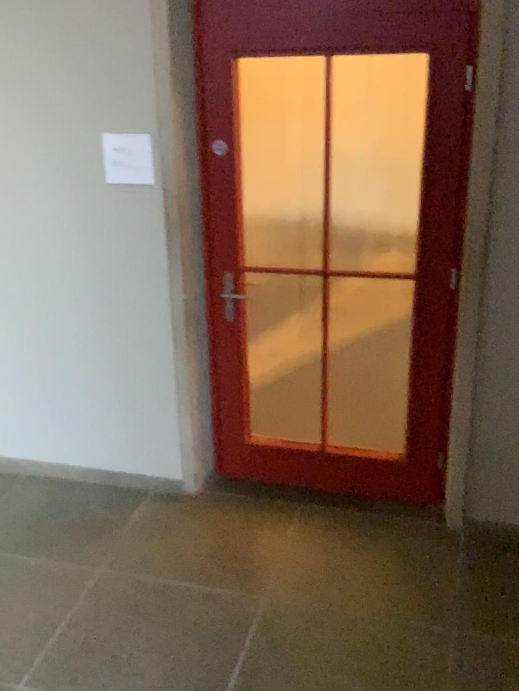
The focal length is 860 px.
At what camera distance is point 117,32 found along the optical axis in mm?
3377

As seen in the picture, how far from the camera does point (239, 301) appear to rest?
12.7ft

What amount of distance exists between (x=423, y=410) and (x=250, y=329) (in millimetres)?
846

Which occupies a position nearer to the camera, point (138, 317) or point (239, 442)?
point (138, 317)

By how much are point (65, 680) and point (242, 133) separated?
2.22m

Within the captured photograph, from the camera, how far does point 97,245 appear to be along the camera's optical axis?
12.4 ft

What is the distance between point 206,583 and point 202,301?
1235mm

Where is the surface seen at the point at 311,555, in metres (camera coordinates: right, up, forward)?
(0.22, -0.90, 3.70)

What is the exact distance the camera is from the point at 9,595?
3.46 m

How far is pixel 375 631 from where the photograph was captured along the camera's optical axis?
3.25 m

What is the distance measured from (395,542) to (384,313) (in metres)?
1.00

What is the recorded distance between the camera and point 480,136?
3.16 meters

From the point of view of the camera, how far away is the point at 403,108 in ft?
11.1

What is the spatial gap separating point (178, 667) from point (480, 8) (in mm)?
2538

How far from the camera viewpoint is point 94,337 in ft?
13.0

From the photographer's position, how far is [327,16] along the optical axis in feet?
10.9

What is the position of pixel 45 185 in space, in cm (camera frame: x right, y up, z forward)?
(-93, 70, 372)

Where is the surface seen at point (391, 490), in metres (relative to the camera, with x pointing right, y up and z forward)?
(0.61, -0.68, 4.04)

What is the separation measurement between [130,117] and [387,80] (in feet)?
3.39
